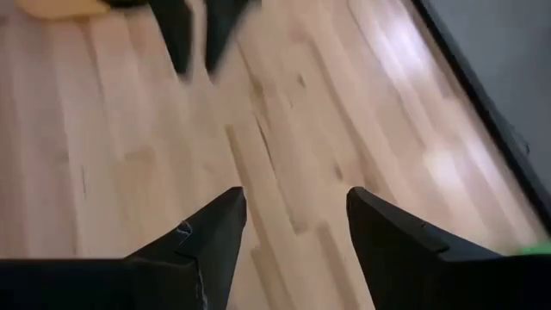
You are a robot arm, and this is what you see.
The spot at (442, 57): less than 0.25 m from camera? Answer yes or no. no
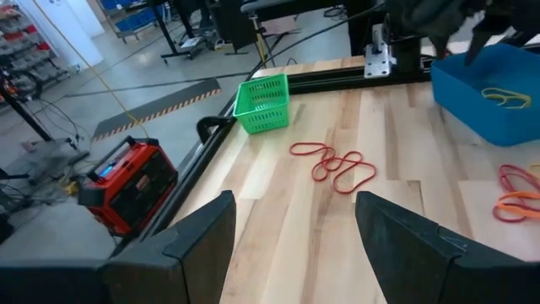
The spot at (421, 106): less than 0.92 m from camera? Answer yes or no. yes
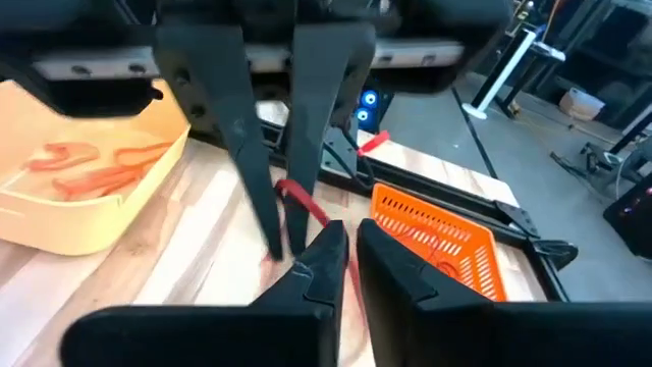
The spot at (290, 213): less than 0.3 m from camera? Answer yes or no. yes
